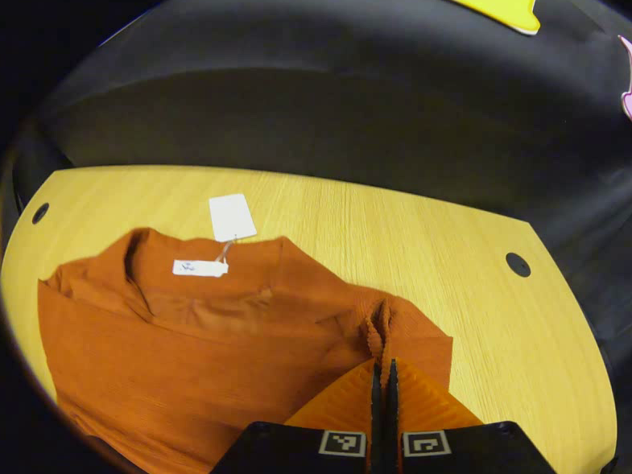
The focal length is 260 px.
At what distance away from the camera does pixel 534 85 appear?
18.4cm

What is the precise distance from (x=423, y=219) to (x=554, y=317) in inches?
10.26

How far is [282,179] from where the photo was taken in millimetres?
347

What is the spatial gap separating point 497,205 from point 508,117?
19.9 cm

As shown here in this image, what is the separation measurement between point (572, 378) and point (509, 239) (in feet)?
0.92

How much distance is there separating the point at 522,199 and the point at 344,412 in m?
0.48

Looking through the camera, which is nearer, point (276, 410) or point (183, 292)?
point (276, 410)

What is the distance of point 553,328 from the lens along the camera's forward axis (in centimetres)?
21.2

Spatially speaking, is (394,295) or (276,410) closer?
(276,410)

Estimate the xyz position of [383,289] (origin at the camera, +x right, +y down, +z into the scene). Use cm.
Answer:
(6.4, 5.7, 23.6)

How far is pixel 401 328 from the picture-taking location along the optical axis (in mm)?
196

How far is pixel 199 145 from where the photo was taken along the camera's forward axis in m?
0.32

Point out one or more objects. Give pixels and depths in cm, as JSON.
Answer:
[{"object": "rust-orange garment", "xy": [199, 350], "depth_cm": 17.2}, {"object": "sleeve", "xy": [382, 330], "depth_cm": 18.7}, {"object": "wooden table", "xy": [441, 237], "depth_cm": 31.4}]

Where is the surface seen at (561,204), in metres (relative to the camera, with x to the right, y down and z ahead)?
(0.485, -0.096, 0.342)

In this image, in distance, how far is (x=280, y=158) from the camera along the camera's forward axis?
1.109 ft

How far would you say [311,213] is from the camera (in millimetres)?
303

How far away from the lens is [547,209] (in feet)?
1.18

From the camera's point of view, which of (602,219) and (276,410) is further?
(602,219)
